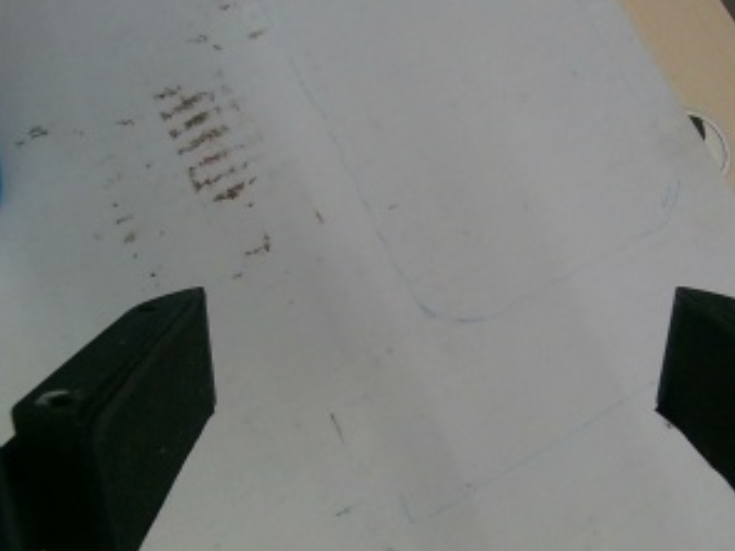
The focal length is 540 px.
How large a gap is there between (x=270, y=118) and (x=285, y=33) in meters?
0.053

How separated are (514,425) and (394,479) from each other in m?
0.066

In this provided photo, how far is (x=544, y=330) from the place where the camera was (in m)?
0.283

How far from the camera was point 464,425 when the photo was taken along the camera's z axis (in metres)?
0.270

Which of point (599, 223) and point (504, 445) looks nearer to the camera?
point (504, 445)

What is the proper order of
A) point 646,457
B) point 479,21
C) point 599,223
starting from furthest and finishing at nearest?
point 479,21
point 599,223
point 646,457

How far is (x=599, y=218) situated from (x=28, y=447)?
294mm

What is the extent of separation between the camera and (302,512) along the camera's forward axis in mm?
256

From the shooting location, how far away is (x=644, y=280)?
0.960ft

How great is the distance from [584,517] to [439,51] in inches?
10.40

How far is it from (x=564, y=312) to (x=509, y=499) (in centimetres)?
10.0

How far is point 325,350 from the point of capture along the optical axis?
27.2 cm

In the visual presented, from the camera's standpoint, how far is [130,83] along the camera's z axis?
29.4cm

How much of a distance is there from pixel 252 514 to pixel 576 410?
169 mm

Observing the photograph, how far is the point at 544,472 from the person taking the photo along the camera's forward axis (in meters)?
0.268

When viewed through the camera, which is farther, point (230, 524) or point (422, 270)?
point (422, 270)

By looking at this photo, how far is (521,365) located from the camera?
0.278 m

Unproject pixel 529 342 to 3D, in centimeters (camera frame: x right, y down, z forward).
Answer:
(8.5, 3.5, 28.1)

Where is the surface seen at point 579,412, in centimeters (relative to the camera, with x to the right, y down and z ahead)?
(11.0, 7.1, 27.5)

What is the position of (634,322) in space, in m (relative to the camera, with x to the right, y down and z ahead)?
(0.145, 0.026, 0.287)

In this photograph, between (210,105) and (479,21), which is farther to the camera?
(479,21)

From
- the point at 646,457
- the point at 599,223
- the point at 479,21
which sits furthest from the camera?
the point at 479,21

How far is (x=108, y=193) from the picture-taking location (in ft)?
0.920
